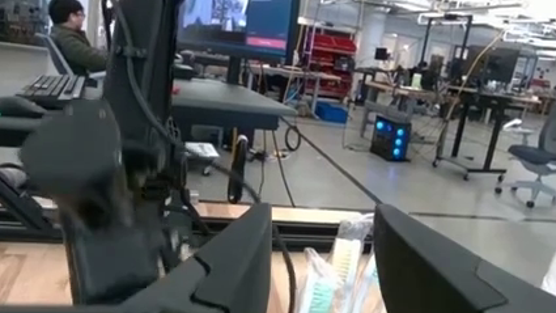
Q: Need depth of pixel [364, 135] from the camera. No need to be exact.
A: Depth: 5.76 metres.
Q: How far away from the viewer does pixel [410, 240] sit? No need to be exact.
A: Roughly 0.08 metres from the viewpoint.
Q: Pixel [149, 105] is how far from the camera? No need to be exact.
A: Somewhere near 0.40 metres.
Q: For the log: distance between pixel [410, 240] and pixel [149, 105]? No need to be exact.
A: Just about 0.35 metres.
